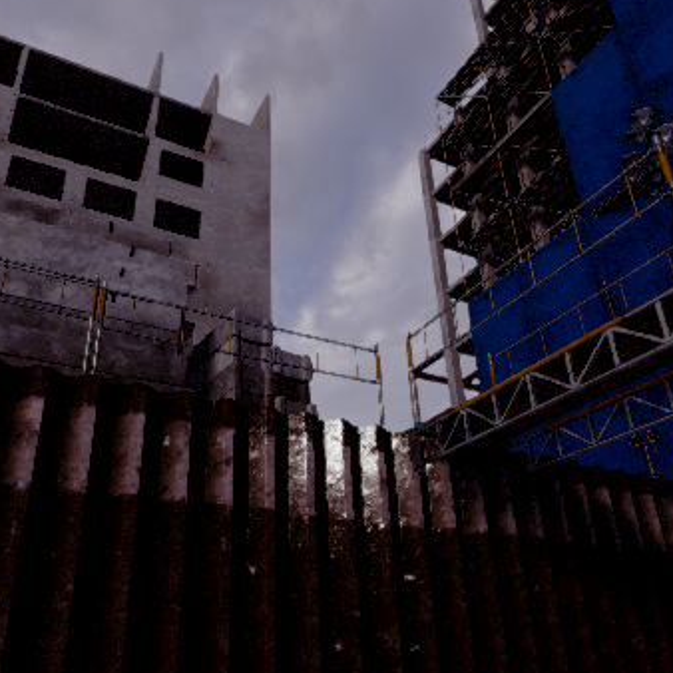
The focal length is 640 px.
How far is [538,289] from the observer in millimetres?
31449

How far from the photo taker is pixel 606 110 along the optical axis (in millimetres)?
30429

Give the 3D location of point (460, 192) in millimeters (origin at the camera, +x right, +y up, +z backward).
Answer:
(7338, 8582, -40060)

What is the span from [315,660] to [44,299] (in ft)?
16.5

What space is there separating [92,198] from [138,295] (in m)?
34.0

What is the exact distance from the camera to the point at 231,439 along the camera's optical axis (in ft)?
22.7

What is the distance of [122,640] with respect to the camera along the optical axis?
543cm

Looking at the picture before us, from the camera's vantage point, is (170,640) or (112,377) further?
(112,377)

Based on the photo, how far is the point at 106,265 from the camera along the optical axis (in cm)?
793

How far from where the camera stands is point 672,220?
25.8 metres

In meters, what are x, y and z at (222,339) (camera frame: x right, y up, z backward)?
(-1.56, -0.07, -8.40)

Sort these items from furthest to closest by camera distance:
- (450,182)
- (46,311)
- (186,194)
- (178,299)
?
(450,182) > (186,194) > (178,299) > (46,311)

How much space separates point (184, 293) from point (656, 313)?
214 inches

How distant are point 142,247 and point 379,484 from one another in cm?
473

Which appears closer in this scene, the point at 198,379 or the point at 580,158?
the point at 198,379

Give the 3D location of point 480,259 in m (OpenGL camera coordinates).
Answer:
(8.24, 4.31, -38.34)

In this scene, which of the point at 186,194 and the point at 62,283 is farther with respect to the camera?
the point at 186,194

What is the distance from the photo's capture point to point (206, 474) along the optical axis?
672 cm

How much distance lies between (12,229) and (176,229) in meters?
35.2

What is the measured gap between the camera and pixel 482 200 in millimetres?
40306

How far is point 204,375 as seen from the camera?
8.68 metres

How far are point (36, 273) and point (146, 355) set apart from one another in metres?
1.59

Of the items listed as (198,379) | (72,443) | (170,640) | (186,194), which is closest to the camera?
(170,640)
